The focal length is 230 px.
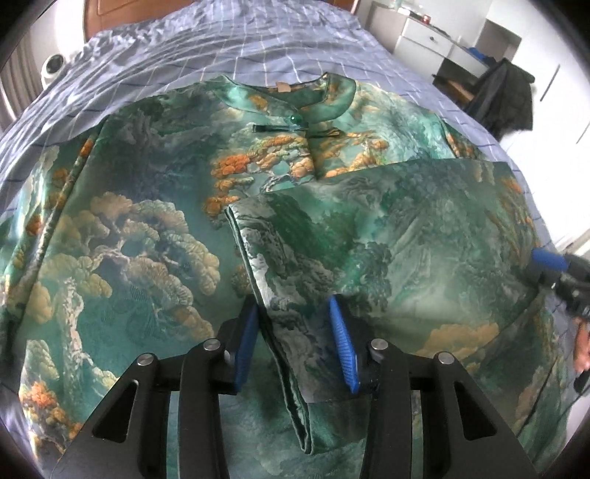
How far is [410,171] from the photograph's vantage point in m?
0.15

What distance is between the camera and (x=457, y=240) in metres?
0.13

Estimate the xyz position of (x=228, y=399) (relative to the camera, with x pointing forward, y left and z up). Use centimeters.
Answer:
(8.5, 3.0, -7.1)

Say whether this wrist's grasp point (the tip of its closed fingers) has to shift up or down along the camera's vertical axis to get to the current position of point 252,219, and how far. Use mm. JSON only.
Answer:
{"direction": "up", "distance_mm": 49}

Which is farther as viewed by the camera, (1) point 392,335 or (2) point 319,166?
(2) point 319,166

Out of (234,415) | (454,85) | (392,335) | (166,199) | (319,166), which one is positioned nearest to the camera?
(234,415)

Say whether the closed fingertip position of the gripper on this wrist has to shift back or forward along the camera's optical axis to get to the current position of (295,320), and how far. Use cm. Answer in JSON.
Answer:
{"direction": "back", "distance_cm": 2.7}

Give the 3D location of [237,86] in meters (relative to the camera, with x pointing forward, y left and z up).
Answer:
(0.211, 0.064, 0.182)

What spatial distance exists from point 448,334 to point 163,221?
0.19m

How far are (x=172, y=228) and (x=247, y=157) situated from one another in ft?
0.27

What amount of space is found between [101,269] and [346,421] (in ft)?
0.50

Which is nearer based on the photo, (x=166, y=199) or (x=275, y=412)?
(x=275, y=412)

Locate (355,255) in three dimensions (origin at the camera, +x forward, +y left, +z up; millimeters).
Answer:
(125, -34, -5)

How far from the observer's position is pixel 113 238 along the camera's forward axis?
0.370ft

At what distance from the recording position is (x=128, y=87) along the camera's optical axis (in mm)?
236

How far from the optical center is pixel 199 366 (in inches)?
2.46

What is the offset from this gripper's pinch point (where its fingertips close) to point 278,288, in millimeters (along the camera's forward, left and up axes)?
(-23, 7, 15)

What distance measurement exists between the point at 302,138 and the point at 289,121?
0.087ft

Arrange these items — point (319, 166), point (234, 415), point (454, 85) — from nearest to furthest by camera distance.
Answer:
point (234, 415)
point (319, 166)
point (454, 85)

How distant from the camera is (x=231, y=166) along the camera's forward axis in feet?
0.53

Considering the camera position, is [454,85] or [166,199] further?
[454,85]

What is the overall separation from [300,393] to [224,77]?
316mm

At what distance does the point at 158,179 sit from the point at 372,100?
25.2 cm

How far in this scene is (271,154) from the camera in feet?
0.57

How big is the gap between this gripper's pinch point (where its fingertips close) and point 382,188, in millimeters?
94

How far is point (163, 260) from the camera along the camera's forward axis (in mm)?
116

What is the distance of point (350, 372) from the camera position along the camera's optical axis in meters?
0.07
